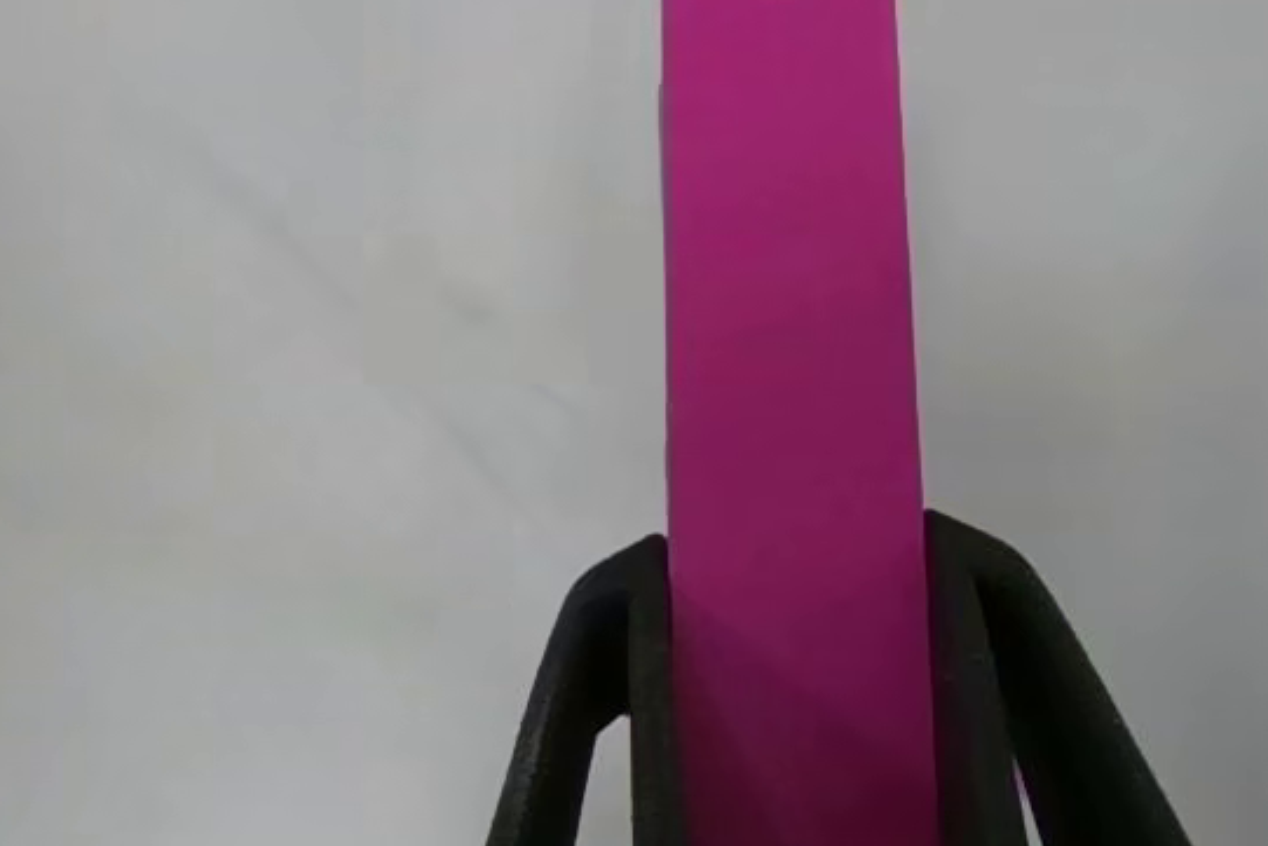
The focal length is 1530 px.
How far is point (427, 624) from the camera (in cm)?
20.7
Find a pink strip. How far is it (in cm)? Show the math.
Pixel: (793, 448)
Opposite edges: (674, 592), (924, 580)
Size in the image = sqrt((924 - 674)**2 + (592 - 580)**2) = 250 px
Physical size ~ 2.0 cm
Depth = focal length * physical size / size in the image = 1530 * 2.0 / 250 = 12.2 cm
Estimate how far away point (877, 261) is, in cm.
12.5
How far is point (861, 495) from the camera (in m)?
0.12
